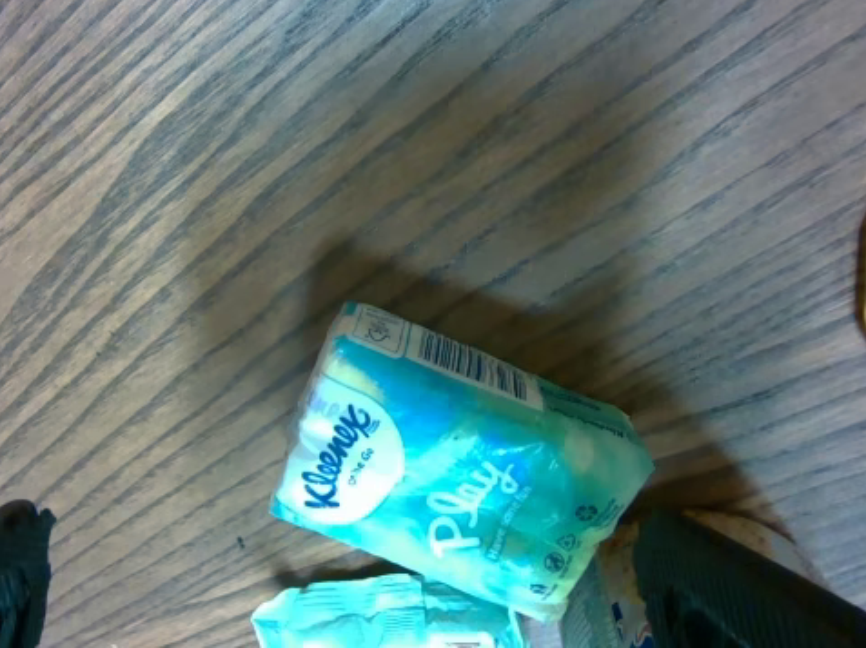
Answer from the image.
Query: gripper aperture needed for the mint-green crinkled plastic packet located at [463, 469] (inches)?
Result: 2.9 in.
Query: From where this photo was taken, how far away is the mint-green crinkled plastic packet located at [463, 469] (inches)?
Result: 5.0 in.
